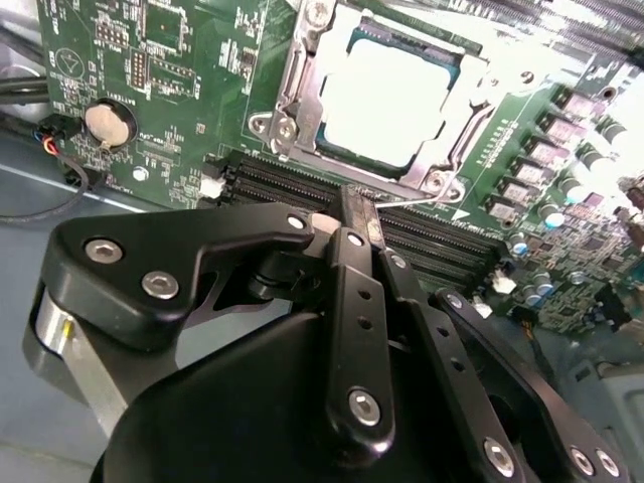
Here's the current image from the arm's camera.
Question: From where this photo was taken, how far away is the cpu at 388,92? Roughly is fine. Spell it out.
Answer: fifteen centimetres

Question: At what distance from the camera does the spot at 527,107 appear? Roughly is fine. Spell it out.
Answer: sixteen centimetres

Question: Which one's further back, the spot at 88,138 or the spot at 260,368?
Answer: the spot at 88,138

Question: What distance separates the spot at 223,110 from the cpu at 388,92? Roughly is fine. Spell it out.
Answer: seven centimetres

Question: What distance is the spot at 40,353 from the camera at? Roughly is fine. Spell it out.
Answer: eight centimetres

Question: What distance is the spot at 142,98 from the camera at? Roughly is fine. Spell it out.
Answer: eighteen centimetres

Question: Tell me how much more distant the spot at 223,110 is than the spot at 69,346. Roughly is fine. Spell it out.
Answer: ten centimetres

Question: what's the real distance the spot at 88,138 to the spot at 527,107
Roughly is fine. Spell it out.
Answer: twenty centimetres

